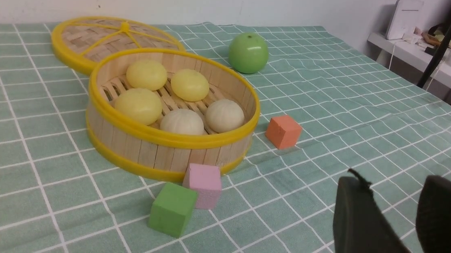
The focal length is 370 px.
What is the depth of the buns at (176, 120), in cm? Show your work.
Real span ≈ 4.9 cm
Opposite edges: (162, 119), (203, 123)
Span in pixels = sqrt((203 - 162)^2 + (123 - 119)^2) = 41 px
Distance = focal length * real span / span in pixels = 370 * 4.9 / 41 = 44.2 cm
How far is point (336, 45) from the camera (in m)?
1.071
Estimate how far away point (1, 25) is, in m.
0.606
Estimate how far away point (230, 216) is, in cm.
40.1
